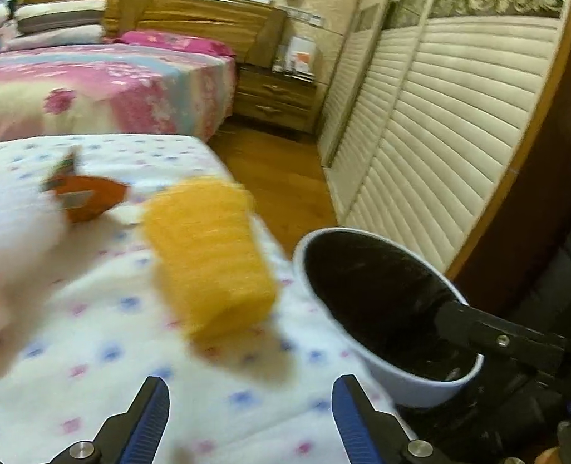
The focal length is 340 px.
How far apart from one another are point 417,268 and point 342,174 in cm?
136.4

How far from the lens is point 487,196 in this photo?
58.8 centimetres

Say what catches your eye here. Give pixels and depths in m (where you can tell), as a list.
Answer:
- dotted quilt [68,414]: 0.104 m
- yellow foam net [209,258]

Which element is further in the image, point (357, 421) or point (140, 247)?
point (140, 247)

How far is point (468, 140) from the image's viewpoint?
693 millimetres

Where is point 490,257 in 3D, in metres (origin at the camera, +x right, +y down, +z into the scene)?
(0.366, 0.029, 0.538)

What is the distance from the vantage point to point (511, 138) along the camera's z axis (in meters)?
0.54

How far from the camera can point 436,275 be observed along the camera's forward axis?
0.36 meters

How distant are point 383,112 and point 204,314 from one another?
1.37 metres

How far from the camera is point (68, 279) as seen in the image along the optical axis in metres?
0.16

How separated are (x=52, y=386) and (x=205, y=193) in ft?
0.40

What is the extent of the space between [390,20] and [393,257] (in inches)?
67.54

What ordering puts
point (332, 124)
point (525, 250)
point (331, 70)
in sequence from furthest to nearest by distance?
point (331, 70) → point (332, 124) → point (525, 250)

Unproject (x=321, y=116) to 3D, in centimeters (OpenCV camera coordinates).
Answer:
(28.3, -89.4, 253.0)

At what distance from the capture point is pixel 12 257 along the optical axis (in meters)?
0.13

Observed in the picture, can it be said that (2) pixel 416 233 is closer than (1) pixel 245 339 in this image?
No

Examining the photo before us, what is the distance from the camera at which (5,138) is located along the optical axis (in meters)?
0.49

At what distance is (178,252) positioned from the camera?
0.16 m
